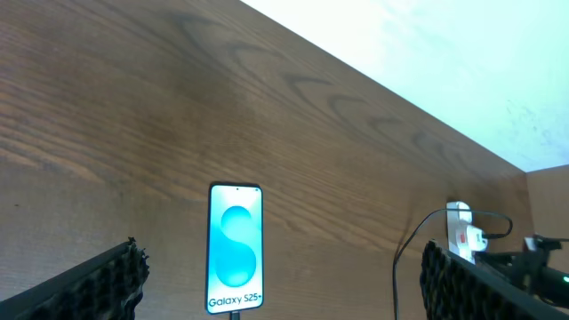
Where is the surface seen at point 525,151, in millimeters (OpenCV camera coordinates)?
(677, -25, 809)

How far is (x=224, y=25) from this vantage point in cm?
45.6

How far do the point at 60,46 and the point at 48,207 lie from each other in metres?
0.186

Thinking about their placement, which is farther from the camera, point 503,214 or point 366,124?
point 503,214

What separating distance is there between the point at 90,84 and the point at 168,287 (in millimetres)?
255

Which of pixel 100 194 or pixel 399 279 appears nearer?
pixel 100 194

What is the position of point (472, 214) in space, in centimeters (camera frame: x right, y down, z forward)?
(45.5, 13.3, 70.2)

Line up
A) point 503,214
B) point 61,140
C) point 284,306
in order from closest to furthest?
point 61,140 < point 284,306 < point 503,214

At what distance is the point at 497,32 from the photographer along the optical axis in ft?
1.551

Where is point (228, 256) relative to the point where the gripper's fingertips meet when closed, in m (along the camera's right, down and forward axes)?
(-0.073, 0.089, 0.272)

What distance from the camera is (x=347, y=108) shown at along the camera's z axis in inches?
21.91

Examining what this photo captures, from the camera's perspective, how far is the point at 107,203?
319 mm

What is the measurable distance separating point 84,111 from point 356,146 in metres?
0.426

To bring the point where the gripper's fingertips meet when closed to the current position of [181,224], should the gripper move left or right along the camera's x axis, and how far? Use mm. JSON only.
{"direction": "left", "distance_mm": 128}

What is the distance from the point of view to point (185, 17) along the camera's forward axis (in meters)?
0.423

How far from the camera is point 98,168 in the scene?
322 millimetres

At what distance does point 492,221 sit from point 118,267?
896 mm

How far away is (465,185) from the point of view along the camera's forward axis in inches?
28.19

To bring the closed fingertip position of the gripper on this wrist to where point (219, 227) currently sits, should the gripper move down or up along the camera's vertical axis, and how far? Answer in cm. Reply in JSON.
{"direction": "down", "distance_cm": 5.2}

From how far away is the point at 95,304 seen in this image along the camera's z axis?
0.234ft

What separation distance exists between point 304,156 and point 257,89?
0.131 m

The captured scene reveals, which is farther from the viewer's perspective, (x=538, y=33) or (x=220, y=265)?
(x=538, y=33)

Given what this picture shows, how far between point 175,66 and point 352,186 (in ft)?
1.129

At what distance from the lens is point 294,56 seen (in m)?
0.518

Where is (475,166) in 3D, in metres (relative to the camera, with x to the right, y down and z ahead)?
(0.503, 0.017, 0.765)

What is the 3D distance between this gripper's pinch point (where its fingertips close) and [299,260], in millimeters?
350

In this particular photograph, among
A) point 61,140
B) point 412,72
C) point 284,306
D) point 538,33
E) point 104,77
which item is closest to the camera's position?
point 61,140
